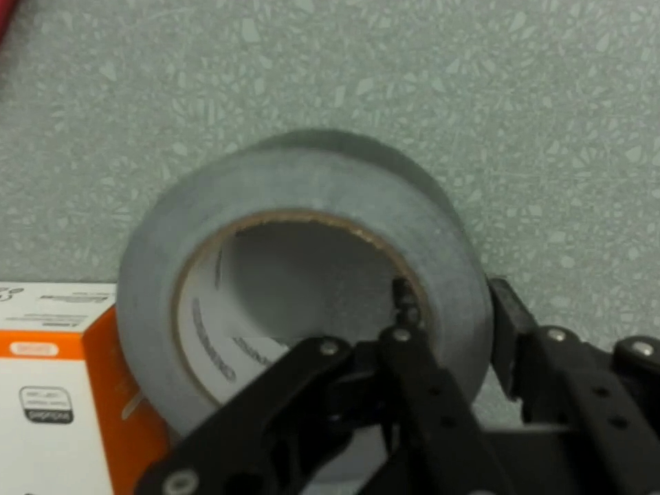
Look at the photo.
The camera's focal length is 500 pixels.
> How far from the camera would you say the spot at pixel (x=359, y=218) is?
approx. 5.2 inches
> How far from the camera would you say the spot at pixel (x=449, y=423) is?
approx. 3.5 inches
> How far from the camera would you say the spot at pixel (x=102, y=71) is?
approx. 7.5 inches
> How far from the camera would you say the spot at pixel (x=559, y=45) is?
approx. 6.5 inches
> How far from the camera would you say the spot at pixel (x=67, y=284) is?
approx. 8.5 inches
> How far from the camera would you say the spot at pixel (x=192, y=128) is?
approx. 7.6 inches
